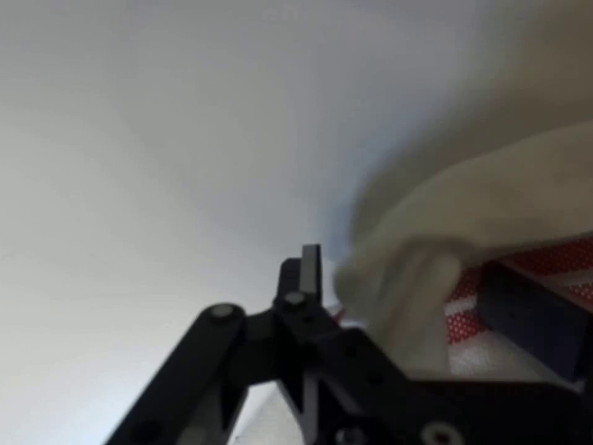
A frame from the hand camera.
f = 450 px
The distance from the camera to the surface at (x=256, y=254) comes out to 18.9 centimeters.
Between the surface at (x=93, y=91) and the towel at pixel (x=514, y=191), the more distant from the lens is the surface at (x=93, y=91).
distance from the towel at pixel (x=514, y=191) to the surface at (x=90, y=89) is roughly 17.6 centimeters
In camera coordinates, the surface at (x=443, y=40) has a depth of 15.4 centimeters.
